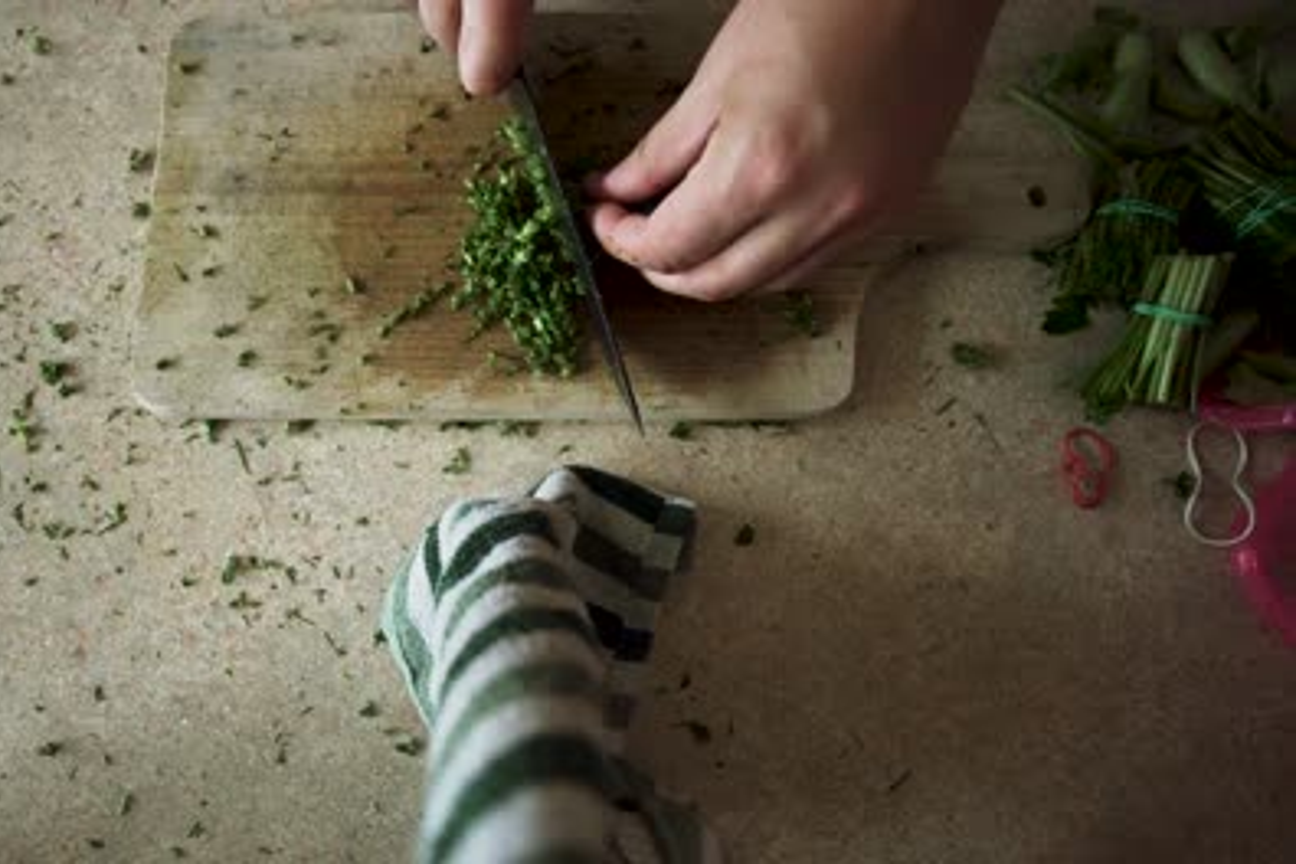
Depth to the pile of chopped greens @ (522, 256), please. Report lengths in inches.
27.7 in

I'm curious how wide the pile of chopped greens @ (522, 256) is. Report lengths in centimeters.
4.6 cm

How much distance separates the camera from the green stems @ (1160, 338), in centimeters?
71.4 cm

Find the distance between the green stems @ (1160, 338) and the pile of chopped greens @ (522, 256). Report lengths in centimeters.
26.9 cm

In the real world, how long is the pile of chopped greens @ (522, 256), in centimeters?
10.5 cm

